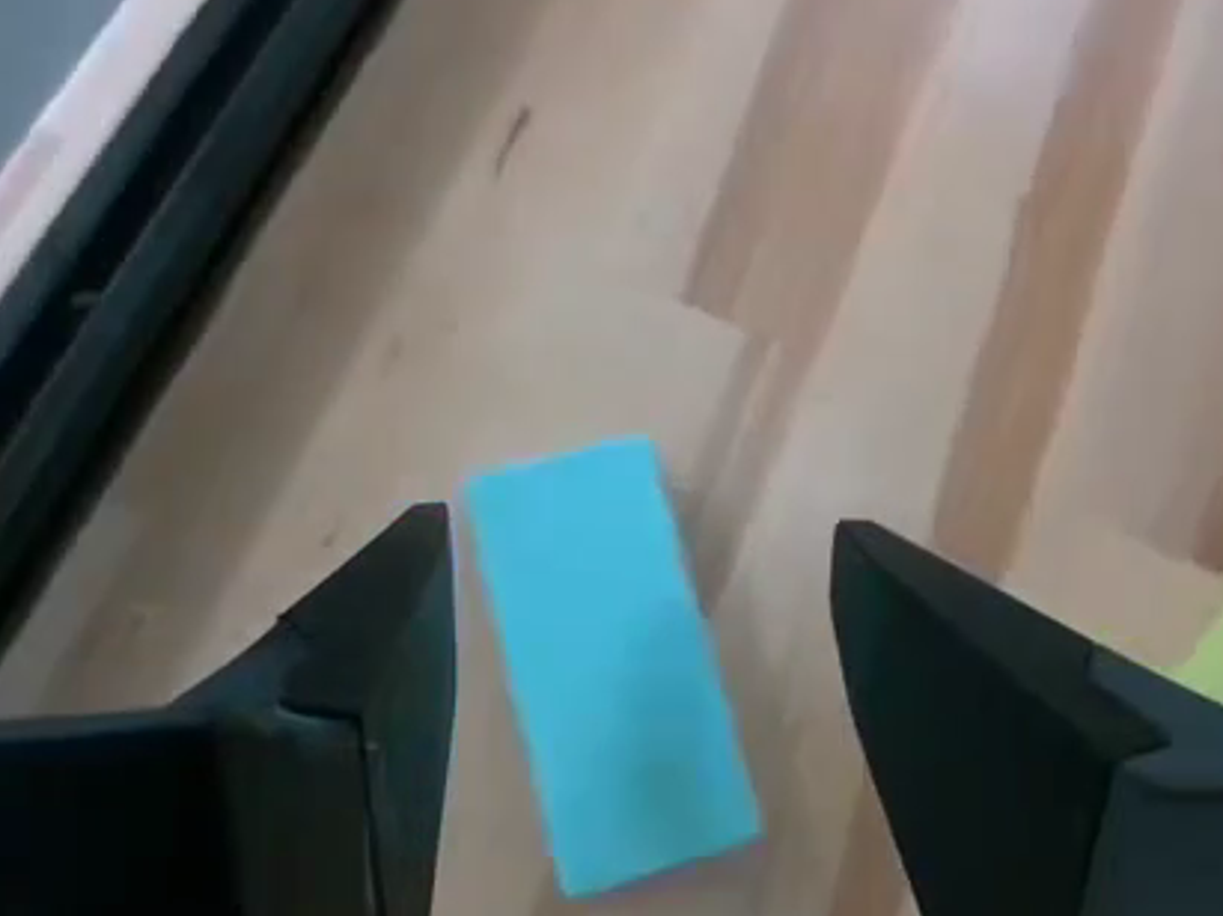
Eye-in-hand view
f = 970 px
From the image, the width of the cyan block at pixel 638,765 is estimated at 0.029 meters.
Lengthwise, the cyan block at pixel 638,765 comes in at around 0.060 meters.
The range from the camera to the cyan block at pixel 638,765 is 0.135 meters.
